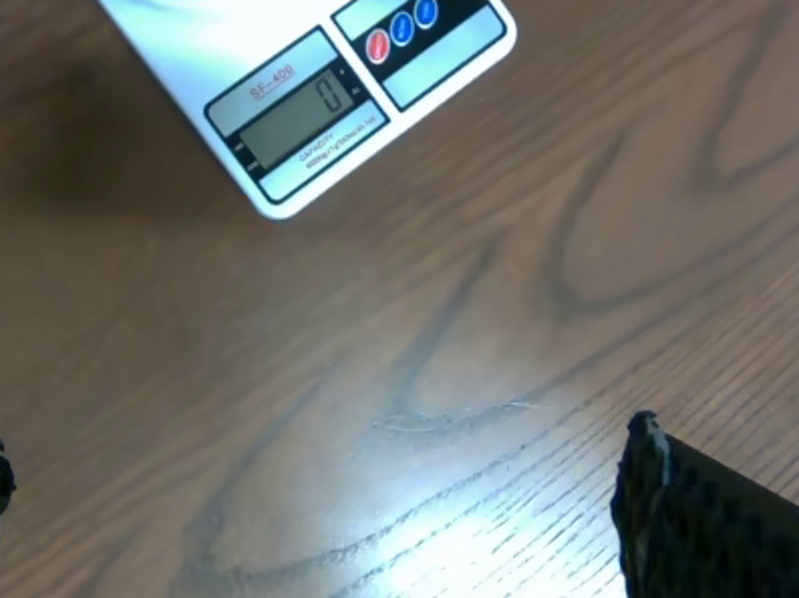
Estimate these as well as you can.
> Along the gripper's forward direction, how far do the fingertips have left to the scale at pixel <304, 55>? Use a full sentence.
Ignoring sideways offset, the scale at pixel <304, 55> is ahead of the fingertips along the gripper's axis by 9.2 in.
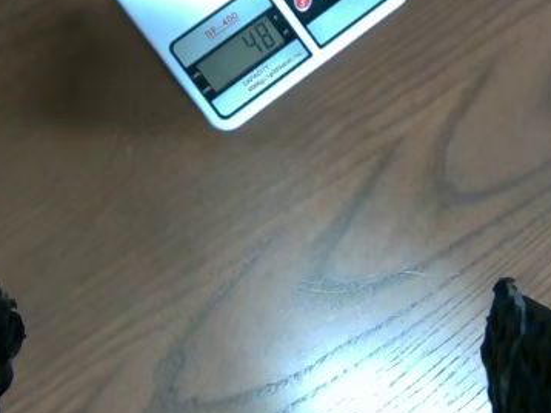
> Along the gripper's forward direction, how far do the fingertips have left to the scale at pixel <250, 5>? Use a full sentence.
Ignoring sideways offset, the scale at pixel <250, 5> is ahead of the fingertips along the gripper's axis by 9.2 in.
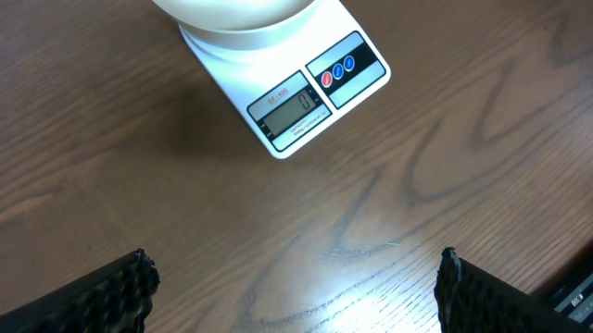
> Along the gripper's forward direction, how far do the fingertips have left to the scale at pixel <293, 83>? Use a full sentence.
Ignoring sideways offset, the scale at pixel <293, 83> is ahead of the fingertips along the gripper's axis by 9.2 in.
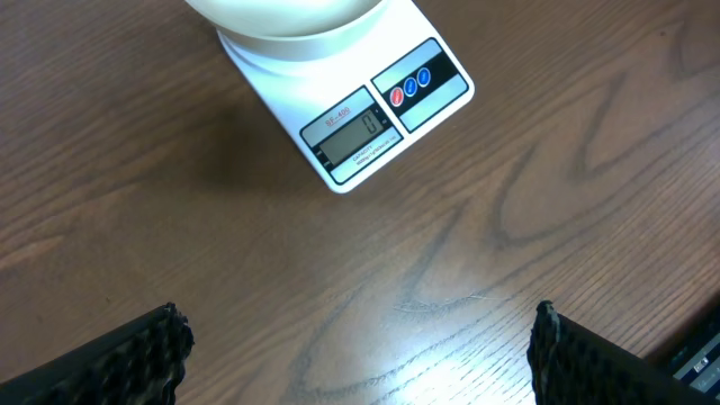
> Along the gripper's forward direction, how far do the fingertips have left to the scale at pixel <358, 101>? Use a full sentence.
Ignoring sideways offset, the scale at pixel <358, 101> is ahead of the fingertips along the gripper's axis by 9.2 in.
